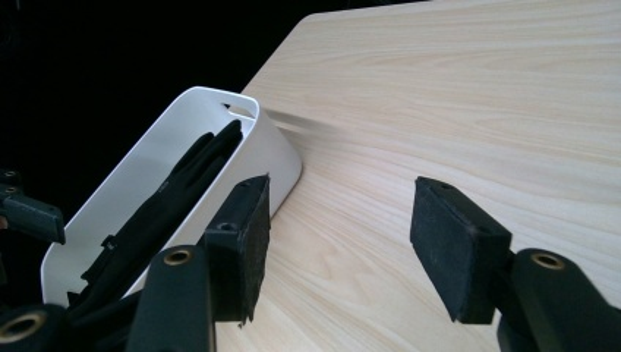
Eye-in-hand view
Behind the bin seen at x=274, y=147, at a greater camera distance, sits point x=240, y=68, by 52.5 centimetres.
Looking through the camera, point x=355, y=191 is about 31.2 centimetres away.
Along the camera's viewing axis, point x=317, y=213 is 32.1 centimetres out.
Of point x=273, y=308 and point x=438, y=41, the lower depth value goes to point x=273, y=308.
In the comparison between point x=447, y=74 and point x=296, y=38, the closer to the camera is point x=447, y=74.
